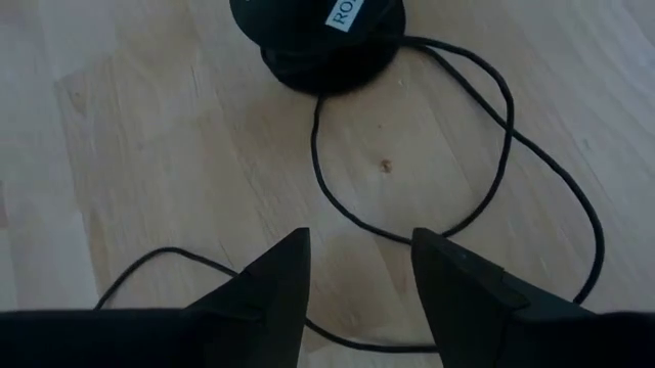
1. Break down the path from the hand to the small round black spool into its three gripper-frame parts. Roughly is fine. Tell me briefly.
The move is 1 centimeter to the left, 5 centimeters up and 6 centimeters forward.
